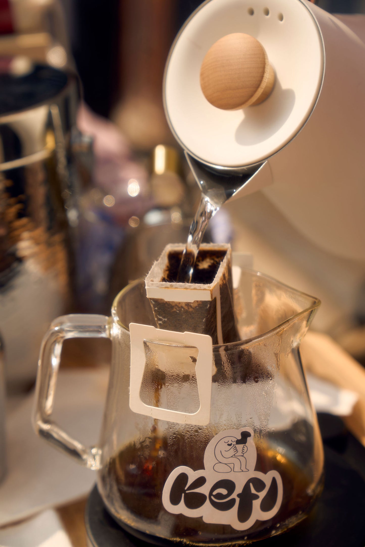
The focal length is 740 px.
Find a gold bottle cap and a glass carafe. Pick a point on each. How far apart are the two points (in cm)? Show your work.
Gold bottle cap: pixel (166, 176), depth ≈ 55.5 cm
Glass carafe: pixel (200, 418), depth ≈ 33.3 cm
Offset across the image ≈ 13.9 cm
Depth offset = 55.5 − 33.3 = 22.2 cm
Straight-line distance = √(offset across the image² + depth offset²) = √(13.9² + 22.2²) = 26.2 cm
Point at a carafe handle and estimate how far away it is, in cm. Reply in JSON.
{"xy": [50, 381], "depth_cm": 38.2}
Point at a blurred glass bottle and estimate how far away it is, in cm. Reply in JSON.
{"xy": [157, 219], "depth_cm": 55.5}
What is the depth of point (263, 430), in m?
0.351
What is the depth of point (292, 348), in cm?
36.1
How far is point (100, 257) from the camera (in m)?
0.586
